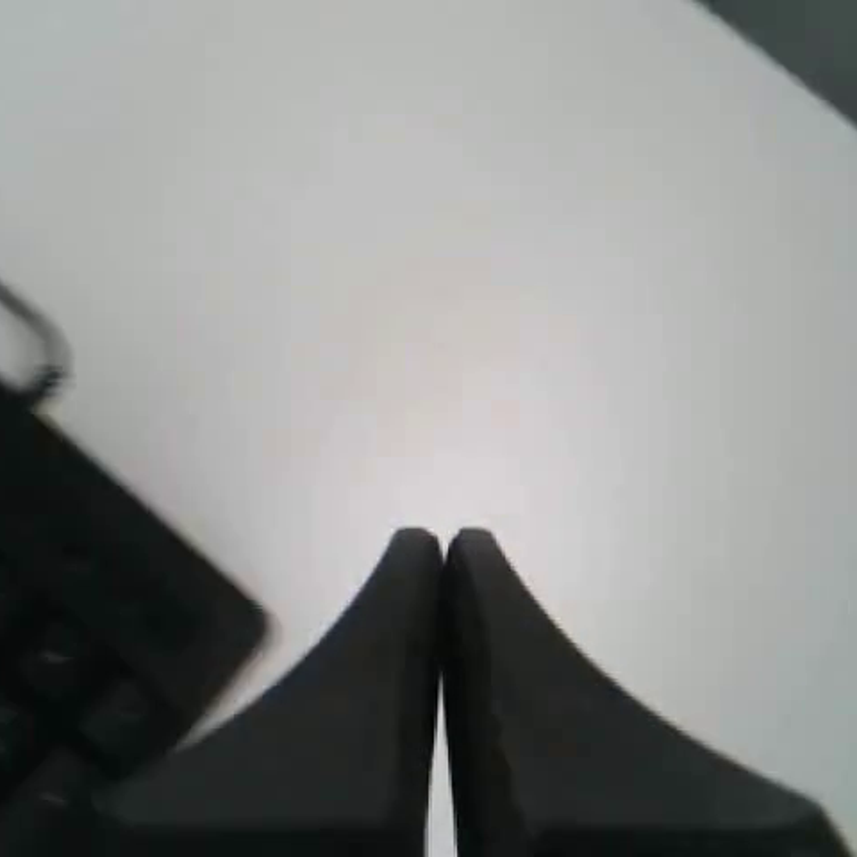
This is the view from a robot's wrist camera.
What's the fingertip-to-target distance if the target is the keyboard near (50,638) in inches?
Answer:
Estimated at 4.6 inches.
